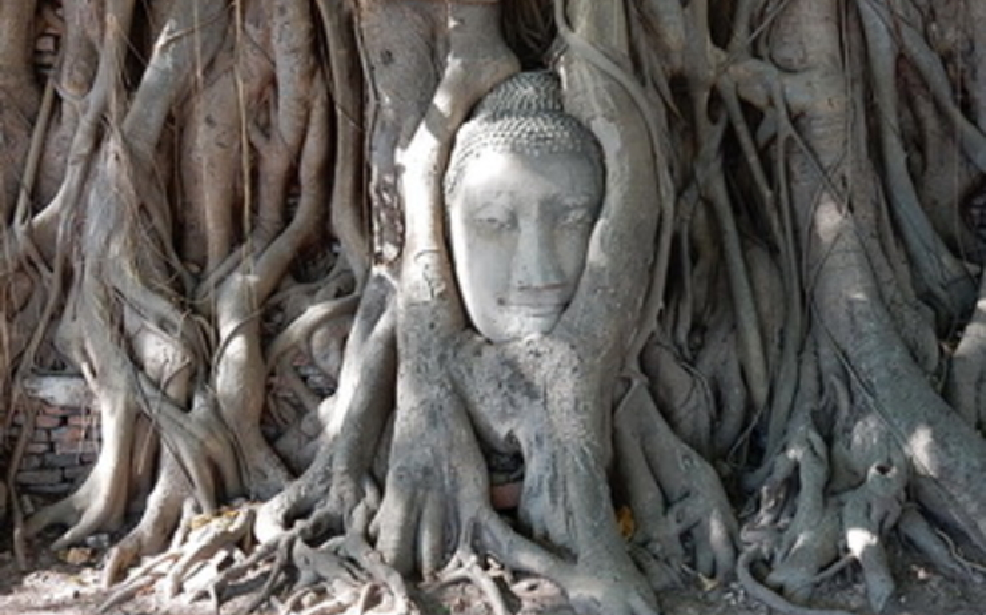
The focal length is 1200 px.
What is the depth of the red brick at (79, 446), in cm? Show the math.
Endpoints: (54, 447), (98, 447)
Real size ≈ 17.4 cm
Size in the image = 98 − 54 = 44 px
Distance = focal length × real size / size in the image = 1200 × 17.4 / 44 = 474.5 cm
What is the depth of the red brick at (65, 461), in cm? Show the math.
Endpoints: (44, 460), (92, 460)
Real size ≈ 18.7 cm
Size in the image = 92 − 44 = 48 px
Distance = focal length × real size / size in the image = 1200 × 18.7 / 48 = 467.5 cm
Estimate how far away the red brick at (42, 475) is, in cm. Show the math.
Endpoints: (17, 477), (62, 476)
Real size ≈ 17.7 cm
Size in the image = √((62 − 17)² + (477 − 476)²) = 45 px
Distance = focal length × real size / size in the image = 1200 × 17.7 / 45 = 472.0 cm
